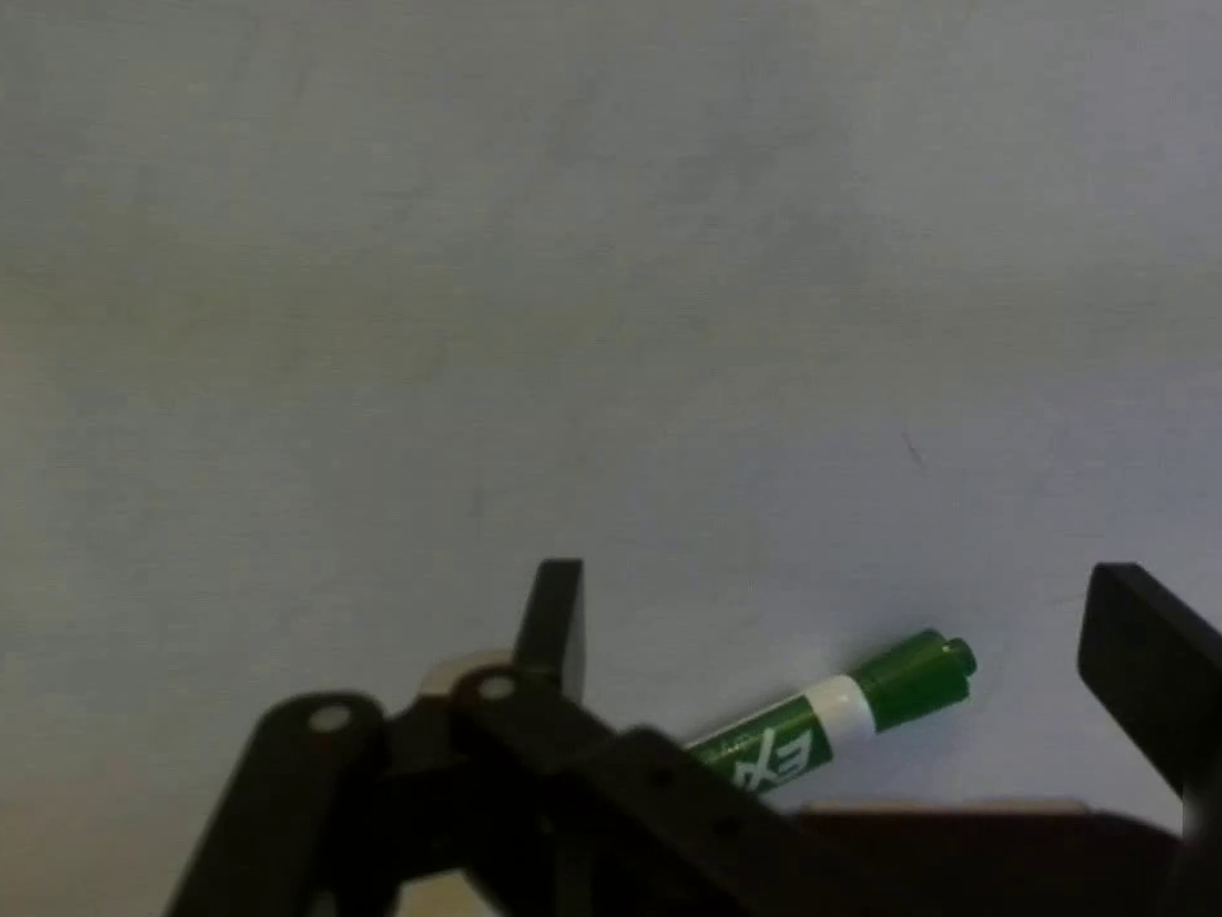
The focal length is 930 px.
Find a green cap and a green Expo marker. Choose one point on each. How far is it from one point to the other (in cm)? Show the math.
Green cap: pixel (914, 679), depth ≈ 21.8 cm
Green Expo marker: pixel (773, 746), depth ≈ 21.1 cm
Offset in the image plane ≈ 3.6 cm
Depth offset = 21.8 − 21.1 = 0.7 cm
Distance = √(offset in the image plane² + depth offset²) = √(3.6² + 0.7²) = 3.7 cm
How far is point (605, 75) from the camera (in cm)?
18.5
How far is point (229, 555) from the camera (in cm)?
19.1
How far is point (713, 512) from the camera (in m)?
0.212
